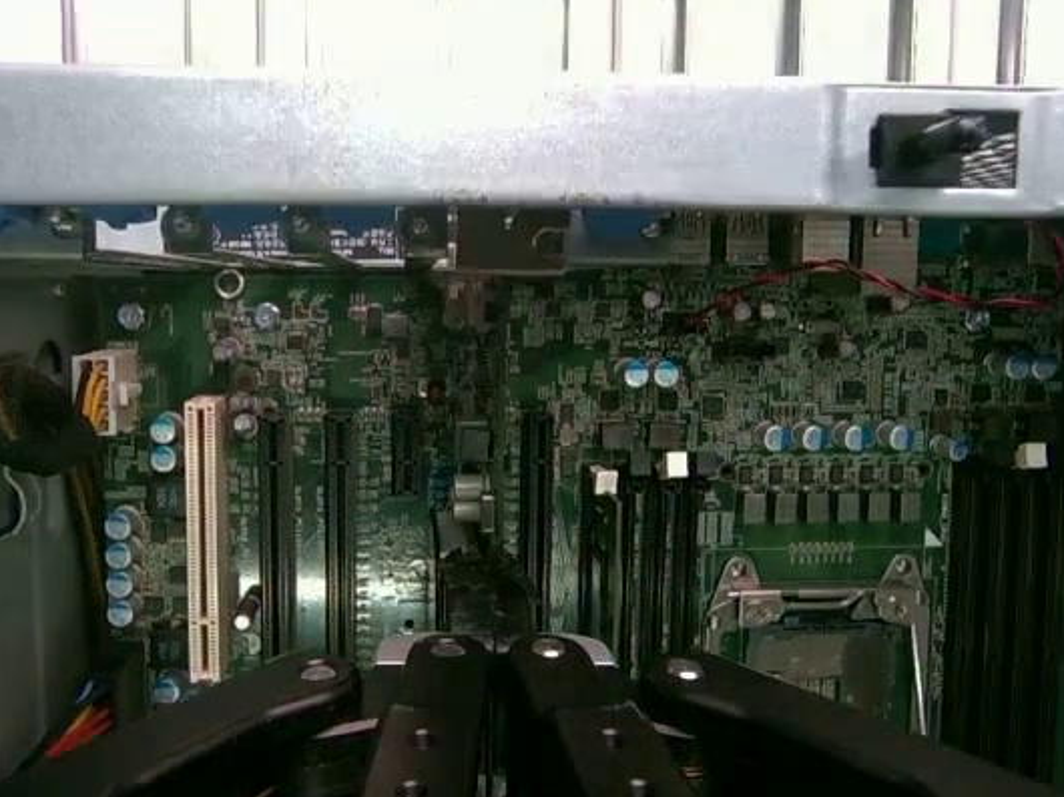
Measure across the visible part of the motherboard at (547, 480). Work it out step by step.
Real span ≈ 27.3 cm
Opposite edges: (104, 464), (949, 495)
Apparent span = sqrt((949 - 104)^2 + (495 - 464)^2) = 846 px
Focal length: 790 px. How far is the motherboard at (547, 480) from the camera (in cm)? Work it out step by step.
Depth = focal length * real span / apparent span = 790 * 27.3 / 846 = 25.5 cm
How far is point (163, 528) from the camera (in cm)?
24.6
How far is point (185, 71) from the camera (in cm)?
9.5
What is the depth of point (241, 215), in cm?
12.7
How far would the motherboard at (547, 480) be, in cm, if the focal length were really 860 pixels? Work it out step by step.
Depth = focal length * real span / apparent span = 860 * 27.3 / 846 = 27.8 cm
